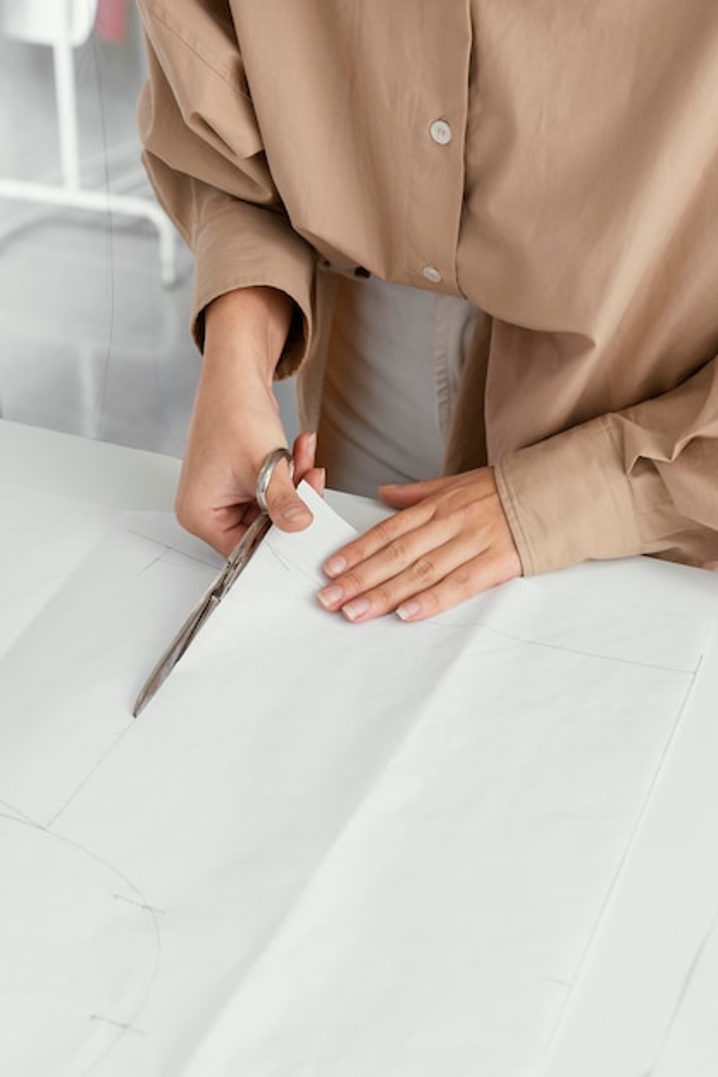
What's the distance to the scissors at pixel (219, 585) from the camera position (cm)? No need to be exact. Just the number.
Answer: 141
